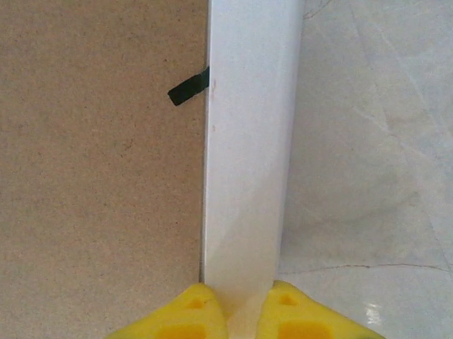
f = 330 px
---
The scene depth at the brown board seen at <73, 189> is 0.113 metres.
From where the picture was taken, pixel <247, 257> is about 0.090 metres away.
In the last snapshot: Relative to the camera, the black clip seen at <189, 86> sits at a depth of 0.099 metres.
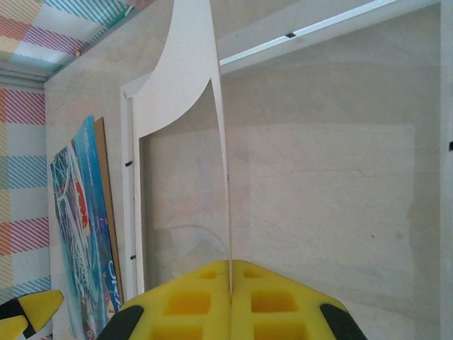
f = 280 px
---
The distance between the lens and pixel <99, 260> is 0.484 metres.
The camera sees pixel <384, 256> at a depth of 0.164 metres.
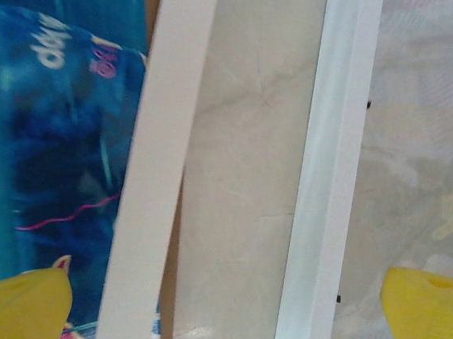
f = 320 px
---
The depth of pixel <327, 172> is 0.178 metres.
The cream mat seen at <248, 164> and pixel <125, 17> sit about 0.091 metres from each other.
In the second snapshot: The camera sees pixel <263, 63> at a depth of 0.220 metres.
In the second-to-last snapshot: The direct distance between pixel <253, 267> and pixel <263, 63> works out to 0.179 metres.
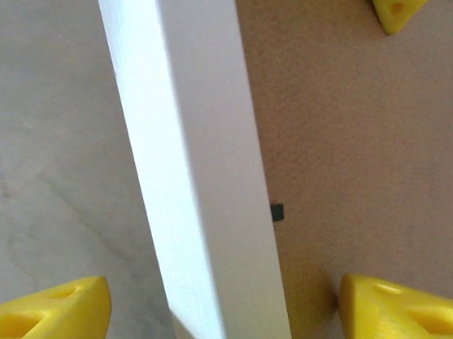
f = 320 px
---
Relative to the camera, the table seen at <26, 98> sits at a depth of 0.163 metres.
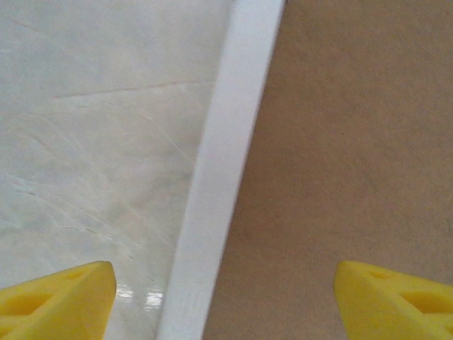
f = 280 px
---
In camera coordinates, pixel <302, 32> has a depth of 0.142 metres.
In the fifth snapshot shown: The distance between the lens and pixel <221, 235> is 0.138 metres.
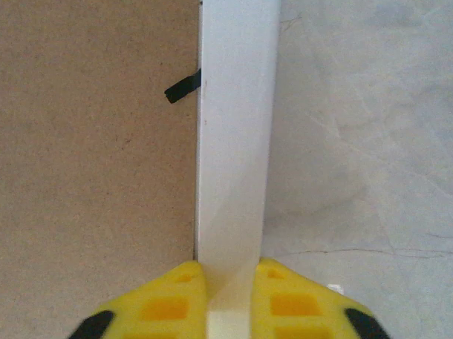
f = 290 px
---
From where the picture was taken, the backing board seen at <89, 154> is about 0.112 metres away.
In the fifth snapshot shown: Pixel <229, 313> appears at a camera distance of 0.155 metres.
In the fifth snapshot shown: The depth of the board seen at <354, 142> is 0.155 metres.
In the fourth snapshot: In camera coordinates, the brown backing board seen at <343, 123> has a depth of 0.106 metres.
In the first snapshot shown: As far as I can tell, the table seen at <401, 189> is 0.093 metres from the camera.
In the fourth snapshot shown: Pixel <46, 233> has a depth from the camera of 0.156 metres.
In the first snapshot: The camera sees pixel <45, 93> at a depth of 0.109 metres.
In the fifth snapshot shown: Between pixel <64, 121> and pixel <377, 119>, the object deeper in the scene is pixel <377, 119>.
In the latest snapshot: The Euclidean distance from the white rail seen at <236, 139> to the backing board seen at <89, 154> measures 0.063 metres.
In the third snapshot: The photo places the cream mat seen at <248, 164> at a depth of 0.171 metres.
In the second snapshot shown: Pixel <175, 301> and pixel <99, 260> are 0.478 metres apart.
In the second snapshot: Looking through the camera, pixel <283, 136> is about 0.210 metres away.
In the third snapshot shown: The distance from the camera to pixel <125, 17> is 0.129 metres.
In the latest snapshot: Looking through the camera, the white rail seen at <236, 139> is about 0.085 metres away.
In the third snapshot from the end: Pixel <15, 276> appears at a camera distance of 0.146 metres.
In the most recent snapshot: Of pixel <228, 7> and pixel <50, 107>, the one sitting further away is pixel <50, 107>.
